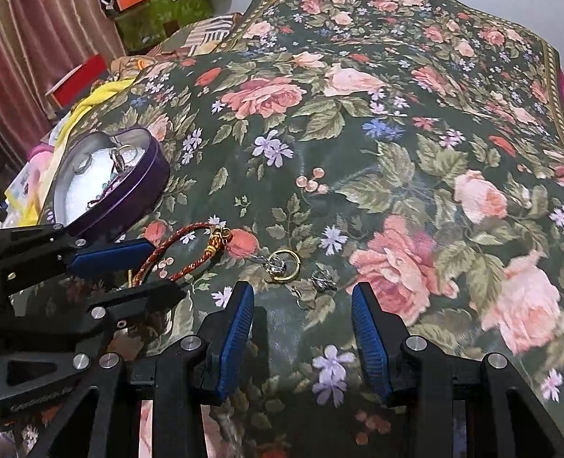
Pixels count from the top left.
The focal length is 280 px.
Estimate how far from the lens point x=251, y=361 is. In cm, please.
Looks like 12.8 cm.
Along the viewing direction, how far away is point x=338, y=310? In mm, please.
Approximately 133 mm.
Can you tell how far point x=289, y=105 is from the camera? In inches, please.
It's roughly 7.3 in from the lens.
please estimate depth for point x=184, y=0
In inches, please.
Roughly 43.3 in from the viewpoint.
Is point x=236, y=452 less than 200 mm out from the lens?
Yes
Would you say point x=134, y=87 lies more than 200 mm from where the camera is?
Yes
